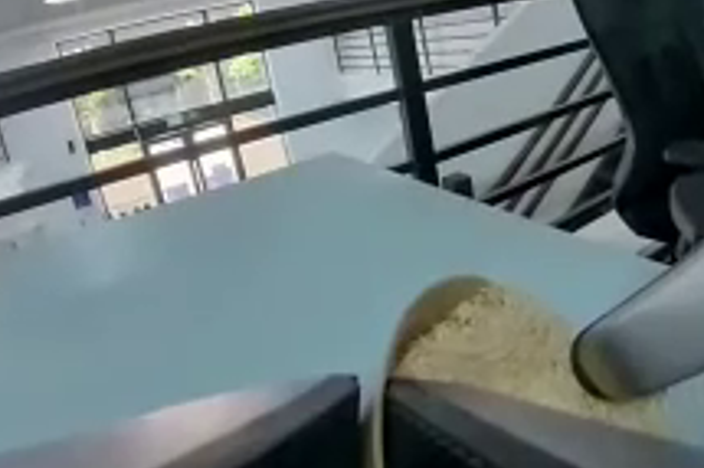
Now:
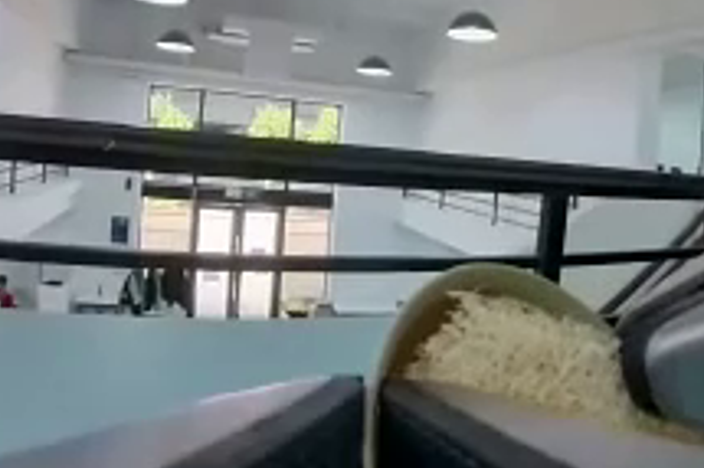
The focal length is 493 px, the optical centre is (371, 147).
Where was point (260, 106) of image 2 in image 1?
[170, 24]
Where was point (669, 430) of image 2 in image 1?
on the gripper
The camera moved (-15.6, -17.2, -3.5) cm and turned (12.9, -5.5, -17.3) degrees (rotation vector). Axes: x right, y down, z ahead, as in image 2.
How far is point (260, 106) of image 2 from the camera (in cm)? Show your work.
Match in image 1: (170, 24)
Lens distortion: too large to triangulate
Depth ~ 614.2 cm
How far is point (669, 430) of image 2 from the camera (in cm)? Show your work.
Match in image 1: it moves with the camera, so can't triangulate
Depth ~ 8.6 cm
